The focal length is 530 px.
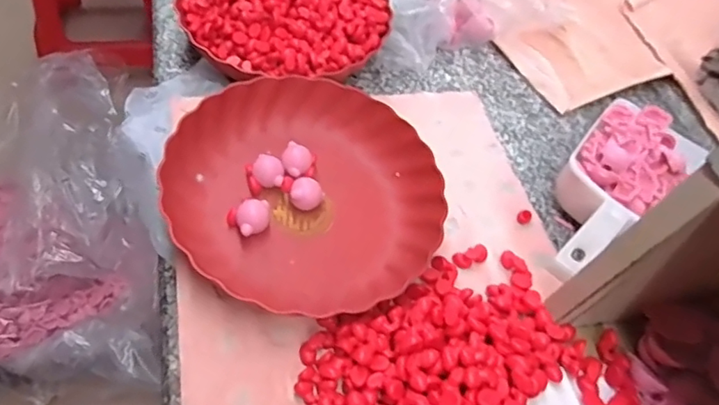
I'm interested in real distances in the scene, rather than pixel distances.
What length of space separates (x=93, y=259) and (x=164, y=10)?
55.8 cm

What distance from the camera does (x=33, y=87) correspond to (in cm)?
103.2

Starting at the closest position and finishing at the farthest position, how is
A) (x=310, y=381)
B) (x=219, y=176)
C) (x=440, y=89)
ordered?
1. (x=310, y=381)
2. (x=219, y=176)
3. (x=440, y=89)

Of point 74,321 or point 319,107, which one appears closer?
point 319,107

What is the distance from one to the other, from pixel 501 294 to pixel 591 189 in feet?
0.432

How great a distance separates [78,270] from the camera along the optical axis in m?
0.936

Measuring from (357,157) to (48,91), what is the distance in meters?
0.843

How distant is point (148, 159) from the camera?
0.481 m

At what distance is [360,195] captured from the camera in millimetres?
536

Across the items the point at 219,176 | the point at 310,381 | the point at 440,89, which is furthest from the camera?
the point at 440,89

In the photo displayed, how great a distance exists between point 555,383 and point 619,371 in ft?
0.170

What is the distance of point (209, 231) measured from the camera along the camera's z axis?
45.1 cm

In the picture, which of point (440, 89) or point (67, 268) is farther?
point (67, 268)

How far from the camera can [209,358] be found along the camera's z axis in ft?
1.304

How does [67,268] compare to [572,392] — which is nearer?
[572,392]

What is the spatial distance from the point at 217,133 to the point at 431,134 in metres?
0.228

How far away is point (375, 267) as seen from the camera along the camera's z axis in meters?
0.473

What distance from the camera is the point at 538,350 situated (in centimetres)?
43.7

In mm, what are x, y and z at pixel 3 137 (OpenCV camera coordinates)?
(-742, -134, 1026)

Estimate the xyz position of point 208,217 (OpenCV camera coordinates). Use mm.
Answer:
(-135, 13, 462)

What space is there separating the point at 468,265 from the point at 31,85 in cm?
99.2

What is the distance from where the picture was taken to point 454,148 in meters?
0.581

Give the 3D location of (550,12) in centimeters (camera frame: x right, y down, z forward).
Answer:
(23.3, -23.6, 68.0)
